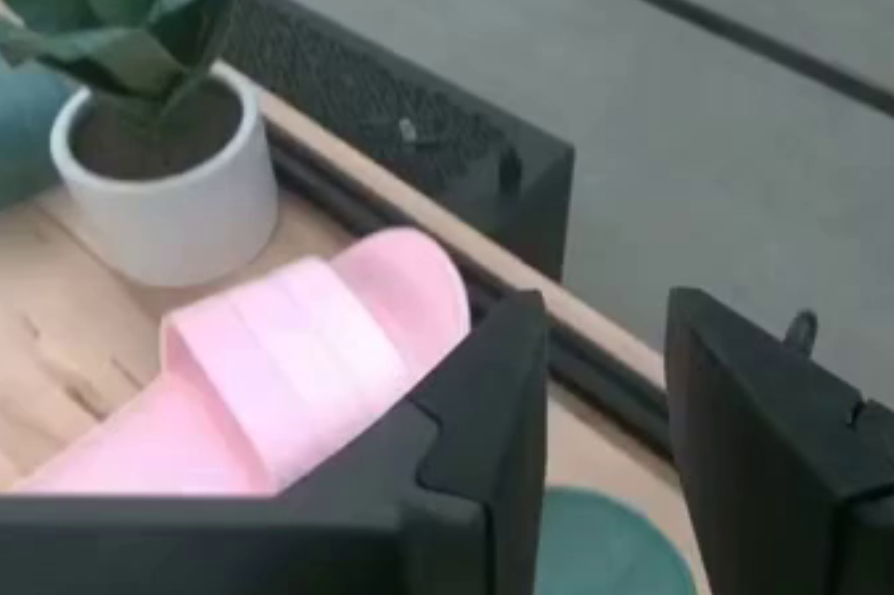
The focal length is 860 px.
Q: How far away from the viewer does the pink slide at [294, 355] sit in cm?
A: 34
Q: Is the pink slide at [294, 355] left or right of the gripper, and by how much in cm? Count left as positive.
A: 10
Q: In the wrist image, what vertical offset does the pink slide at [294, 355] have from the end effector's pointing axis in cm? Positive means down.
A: 13
